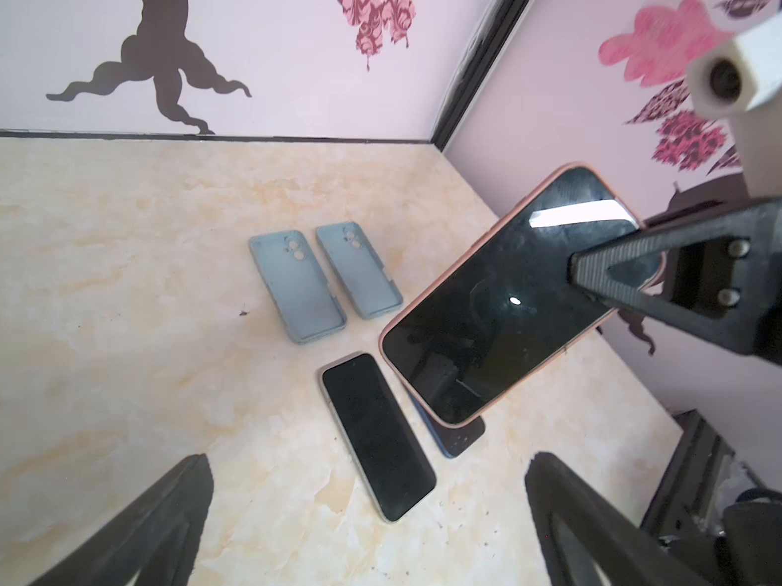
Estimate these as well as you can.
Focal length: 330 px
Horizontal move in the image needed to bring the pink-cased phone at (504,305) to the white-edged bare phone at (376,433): left.
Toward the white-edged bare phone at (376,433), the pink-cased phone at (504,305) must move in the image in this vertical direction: down.
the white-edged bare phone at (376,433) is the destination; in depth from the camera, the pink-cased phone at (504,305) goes farther
